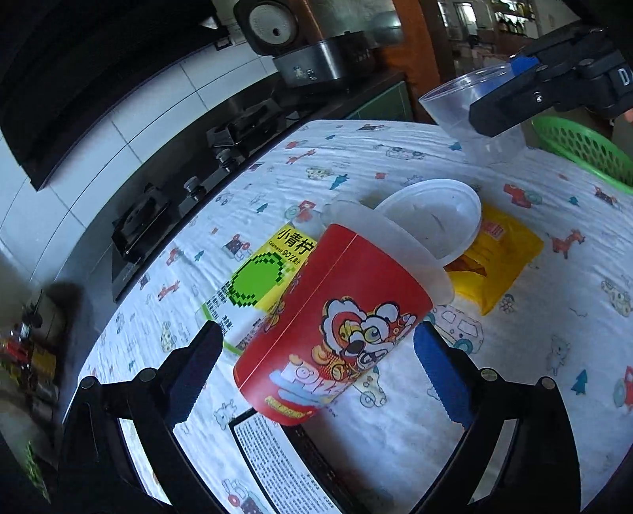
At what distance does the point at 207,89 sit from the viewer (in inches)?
28.12

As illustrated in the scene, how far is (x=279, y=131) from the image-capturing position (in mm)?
562

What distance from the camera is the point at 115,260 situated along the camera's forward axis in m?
0.506

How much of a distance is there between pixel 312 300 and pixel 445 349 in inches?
2.44

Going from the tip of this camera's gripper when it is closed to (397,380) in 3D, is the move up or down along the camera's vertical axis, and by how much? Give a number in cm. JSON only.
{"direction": "down", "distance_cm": 4.4}

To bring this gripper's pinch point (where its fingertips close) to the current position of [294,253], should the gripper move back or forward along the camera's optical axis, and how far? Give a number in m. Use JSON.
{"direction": "forward", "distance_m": 0.044}

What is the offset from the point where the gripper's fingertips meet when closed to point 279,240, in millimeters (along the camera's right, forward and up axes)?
(-30, 59, 46)

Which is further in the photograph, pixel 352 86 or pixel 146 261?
pixel 352 86

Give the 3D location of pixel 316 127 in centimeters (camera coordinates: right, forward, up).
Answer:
(-0.4, 44.2, 25.6)

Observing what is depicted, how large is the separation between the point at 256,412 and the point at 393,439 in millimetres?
88

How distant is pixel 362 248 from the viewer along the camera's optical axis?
10.7 centimetres

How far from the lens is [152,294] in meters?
0.301

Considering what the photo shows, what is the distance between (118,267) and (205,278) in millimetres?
419

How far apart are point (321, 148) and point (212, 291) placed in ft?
0.896

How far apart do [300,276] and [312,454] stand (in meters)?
0.112

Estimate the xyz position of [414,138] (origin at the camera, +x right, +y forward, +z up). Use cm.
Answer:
(13.4, 29.6, 16.3)

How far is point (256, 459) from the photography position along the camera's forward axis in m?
0.111

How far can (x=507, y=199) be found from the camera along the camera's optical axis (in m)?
0.180

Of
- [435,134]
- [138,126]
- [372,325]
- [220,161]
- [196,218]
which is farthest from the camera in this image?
[138,126]

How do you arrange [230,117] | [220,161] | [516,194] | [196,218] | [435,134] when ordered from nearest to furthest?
[516,194], [435,134], [196,218], [220,161], [230,117]

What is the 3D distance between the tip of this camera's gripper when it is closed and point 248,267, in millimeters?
81

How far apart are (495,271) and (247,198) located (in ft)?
1.080

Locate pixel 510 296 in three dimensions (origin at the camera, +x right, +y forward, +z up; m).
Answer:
(0.137, 0.132, -0.029)

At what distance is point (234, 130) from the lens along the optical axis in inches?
23.94

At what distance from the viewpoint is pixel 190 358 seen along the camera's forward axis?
0.253ft

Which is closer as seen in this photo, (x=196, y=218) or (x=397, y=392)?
(x=397, y=392)

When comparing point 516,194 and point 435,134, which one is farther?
point 435,134
